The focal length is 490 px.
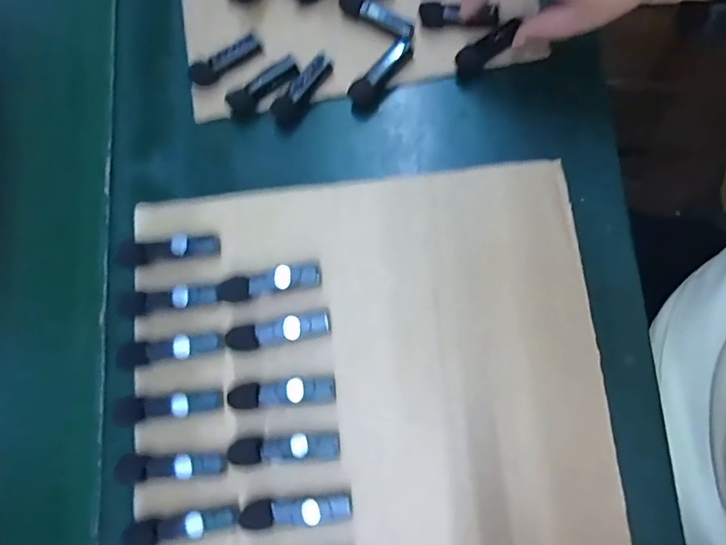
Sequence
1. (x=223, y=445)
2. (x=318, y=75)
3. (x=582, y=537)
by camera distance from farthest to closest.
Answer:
(x=318, y=75) > (x=223, y=445) > (x=582, y=537)

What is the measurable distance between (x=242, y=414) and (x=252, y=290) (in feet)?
0.259

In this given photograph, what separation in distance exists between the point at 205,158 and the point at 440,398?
0.858 ft

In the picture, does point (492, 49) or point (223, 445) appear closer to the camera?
point (223, 445)

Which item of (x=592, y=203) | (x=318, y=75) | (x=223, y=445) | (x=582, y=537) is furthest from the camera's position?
(x=318, y=75)

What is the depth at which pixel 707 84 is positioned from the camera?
54.5 cm

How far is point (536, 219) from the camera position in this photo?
320mm

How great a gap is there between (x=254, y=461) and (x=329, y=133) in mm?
249

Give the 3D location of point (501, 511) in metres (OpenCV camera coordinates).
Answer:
(0.083, 0.143, 0.277)

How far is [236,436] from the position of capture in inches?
11.98

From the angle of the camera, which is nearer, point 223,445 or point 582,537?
point 582,537

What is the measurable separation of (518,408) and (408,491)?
8.6 centimetres

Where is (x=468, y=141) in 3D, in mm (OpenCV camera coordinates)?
(85, -104, 387)

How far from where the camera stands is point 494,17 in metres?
0.390

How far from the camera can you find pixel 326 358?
1.036 ft

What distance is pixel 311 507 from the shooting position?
284 millimetres

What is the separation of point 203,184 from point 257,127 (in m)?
0.062

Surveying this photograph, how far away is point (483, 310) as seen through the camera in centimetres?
32.1

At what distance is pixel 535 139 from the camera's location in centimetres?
38.0

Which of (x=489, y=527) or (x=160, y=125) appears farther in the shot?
(x=160, y=125)

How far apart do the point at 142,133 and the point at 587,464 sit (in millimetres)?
412

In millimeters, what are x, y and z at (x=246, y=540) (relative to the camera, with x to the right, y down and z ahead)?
(-68, 159, 290)

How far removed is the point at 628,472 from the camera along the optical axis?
27.9 centimetres
